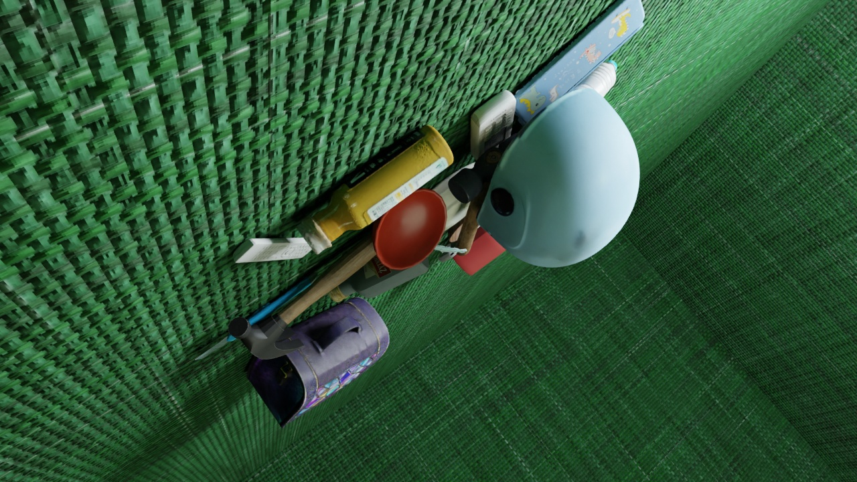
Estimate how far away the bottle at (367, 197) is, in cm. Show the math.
Opposite edges: (304, 239), (444, 138)
Real span ≈ 19.1 cm
Span in pixels = √((444 − 304)² + (239 − 138)²) = 173 px
Focal length ≈ 610 px
Distance = focal length × real span ÷ span in pixels = 610 × 19.1 ÷ 173 = 67.3 cm
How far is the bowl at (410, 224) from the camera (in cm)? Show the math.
Opposite edges: (376, 256), (445, 204)
Real span ≈ 11.8 cm
Span in pixels = √((445 − 376)² + (256 − 204)²) = 86 px
Distance = focal length × real span ÷ span in pixels = 610 × 11.8 ÷ 86 = 83.7 cm
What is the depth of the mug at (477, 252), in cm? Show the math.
Opposite edges: (493, 238), (463, 270)
Real span ≈ 9.4 cm
Span in pixels = √((493 − 463)² + (270 − 238)²) = 44 px
Distance = focal length × real span ÷ span in pixels = 610 × 9.4 ÷ 44 = 130.3 cm
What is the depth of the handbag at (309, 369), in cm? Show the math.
Opposite edges: (261, 399), (379, 315)
Real span ≈ 25.4 cm
Span in pixels = √((379 − 261)² + (399 − 315)²) = 145 px
Distance = focal length × real span ÷ span in pixels = 610 × 25.4 ÷ 145 = 106.9 cm
